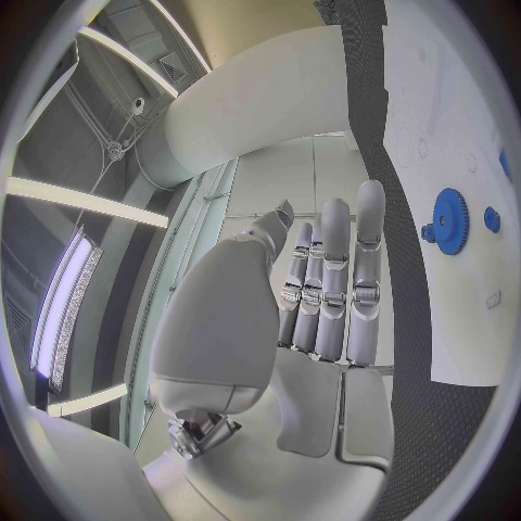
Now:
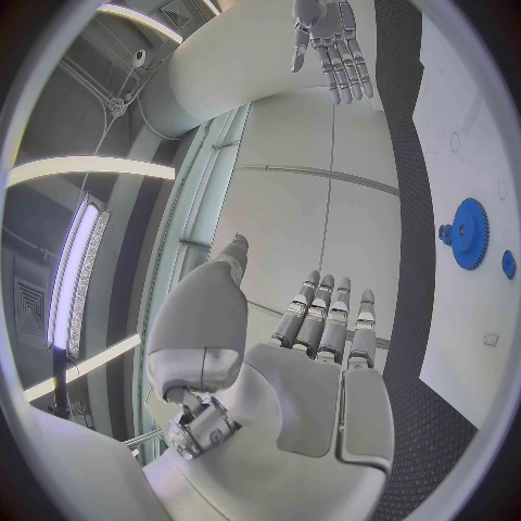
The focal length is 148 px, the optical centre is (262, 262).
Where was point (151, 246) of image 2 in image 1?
[142, 293]
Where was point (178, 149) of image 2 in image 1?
[171, 199]
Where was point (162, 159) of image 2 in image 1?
[155, 208]
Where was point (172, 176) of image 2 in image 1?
[164, 224]
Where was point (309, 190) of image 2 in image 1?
[297, 234]
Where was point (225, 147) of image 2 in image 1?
[215, 198]
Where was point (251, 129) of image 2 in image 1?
[239, 181]
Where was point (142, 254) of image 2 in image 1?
[132, 300]
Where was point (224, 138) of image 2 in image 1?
[215, 190]
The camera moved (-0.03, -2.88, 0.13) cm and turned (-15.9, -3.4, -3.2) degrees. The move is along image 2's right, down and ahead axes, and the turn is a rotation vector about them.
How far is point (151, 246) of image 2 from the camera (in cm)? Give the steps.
Same point in image 1: (142, 293)
Lens distortion: too large to triangulate
Estimated depth ≈ 113.0 cm
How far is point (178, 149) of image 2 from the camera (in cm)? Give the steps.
Same point in image 1: (171, 199)
Lens distortion: too large to triangulate
Estimated depth ≈ 153.1 cm
